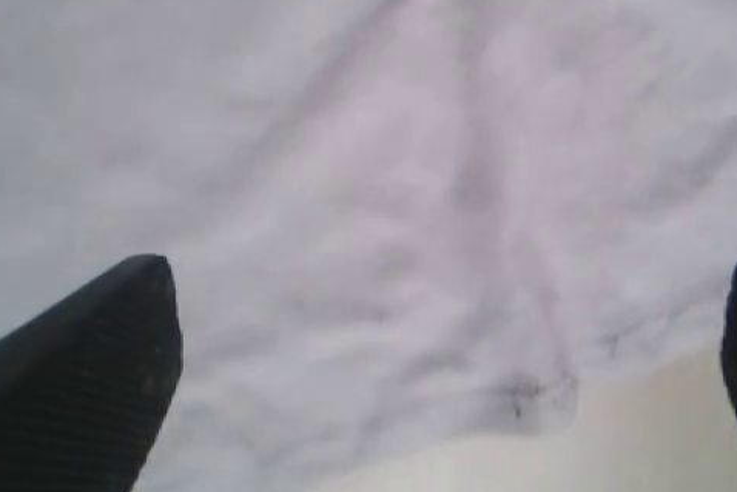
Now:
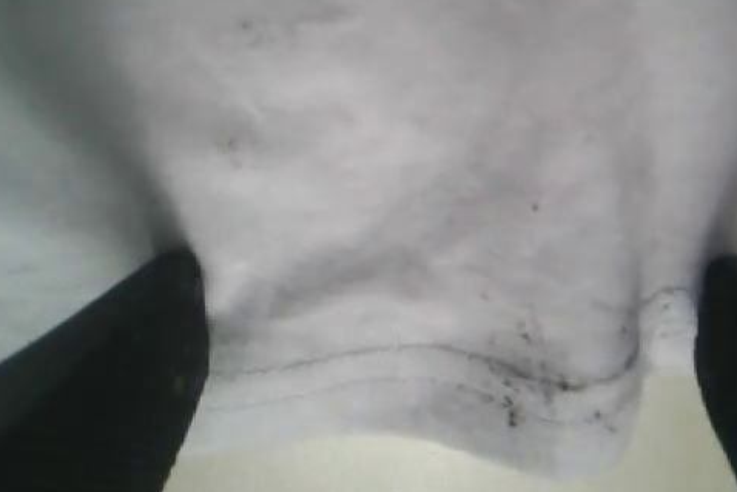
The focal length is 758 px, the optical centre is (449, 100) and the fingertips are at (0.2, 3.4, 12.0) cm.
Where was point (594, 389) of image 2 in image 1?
[551, 389]
